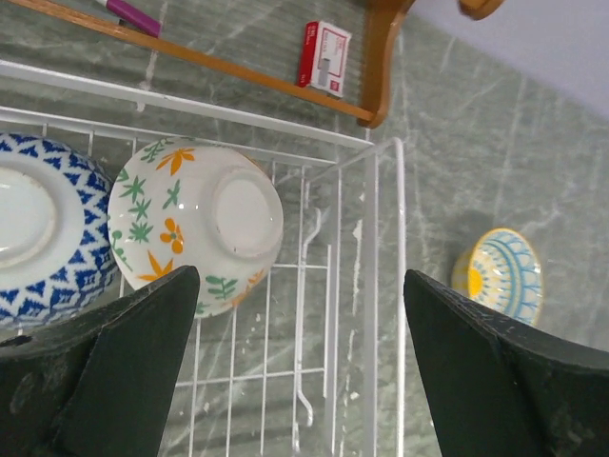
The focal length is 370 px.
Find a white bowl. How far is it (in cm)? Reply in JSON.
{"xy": [193, 204], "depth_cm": 20.1}
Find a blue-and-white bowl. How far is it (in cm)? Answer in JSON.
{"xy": [58, 266], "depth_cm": 18.8}
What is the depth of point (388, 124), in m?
0.422
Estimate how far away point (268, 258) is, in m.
0.234
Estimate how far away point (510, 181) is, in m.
0.510
